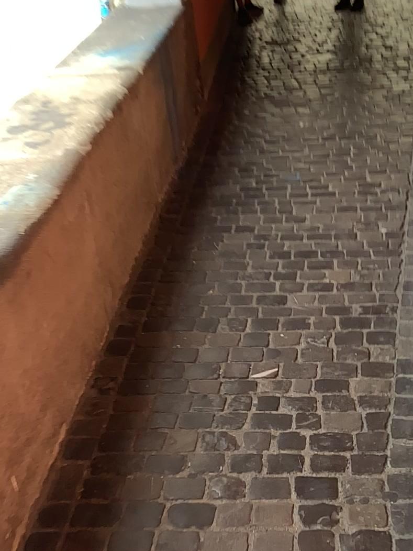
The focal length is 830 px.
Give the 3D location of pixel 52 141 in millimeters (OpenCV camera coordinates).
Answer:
(-495, -430, 2757)

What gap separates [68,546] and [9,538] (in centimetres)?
14

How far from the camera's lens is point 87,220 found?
106 inches

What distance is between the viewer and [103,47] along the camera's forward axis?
13.1ft

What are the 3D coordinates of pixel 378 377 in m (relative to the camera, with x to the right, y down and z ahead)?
(0.51, 0.30, 2.44)

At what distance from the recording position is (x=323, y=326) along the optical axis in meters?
2.74

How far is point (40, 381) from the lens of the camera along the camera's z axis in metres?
2.17

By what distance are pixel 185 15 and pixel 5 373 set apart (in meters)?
3.24

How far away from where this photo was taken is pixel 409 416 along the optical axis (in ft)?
7.44

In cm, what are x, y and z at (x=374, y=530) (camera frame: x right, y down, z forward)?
(39, 59, 189)

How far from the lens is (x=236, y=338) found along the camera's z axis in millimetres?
2731

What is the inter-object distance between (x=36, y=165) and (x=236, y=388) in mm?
902

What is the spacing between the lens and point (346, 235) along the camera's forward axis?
336 centimetres

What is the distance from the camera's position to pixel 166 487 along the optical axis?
2108 millimetres

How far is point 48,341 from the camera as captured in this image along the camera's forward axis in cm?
225
